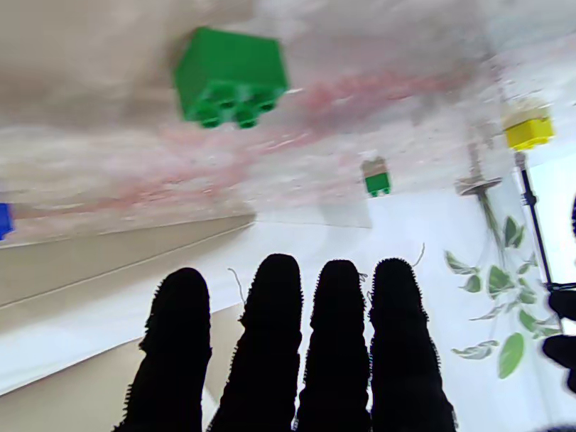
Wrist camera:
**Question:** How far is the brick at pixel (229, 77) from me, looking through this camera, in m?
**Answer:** 0.130 metres

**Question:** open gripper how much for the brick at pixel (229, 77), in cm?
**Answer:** 4.4 centimetres

